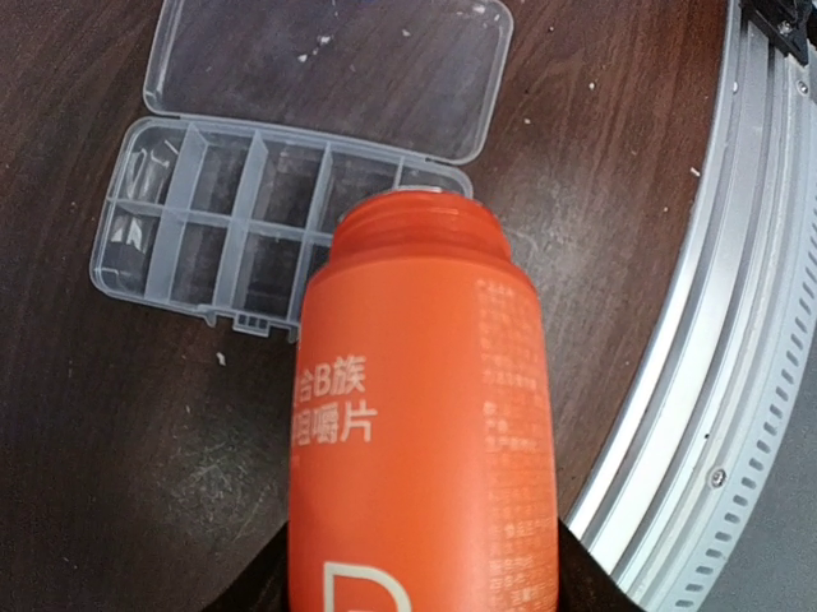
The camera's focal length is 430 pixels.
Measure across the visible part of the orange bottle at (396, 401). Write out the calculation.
True size ≈ 4.4 cm
Edges: (295, 401), (548, 401)
Size in pixels = 548 - 295 = 253 px
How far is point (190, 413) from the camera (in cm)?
14.1
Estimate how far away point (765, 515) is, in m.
0.186
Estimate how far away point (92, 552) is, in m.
0.132
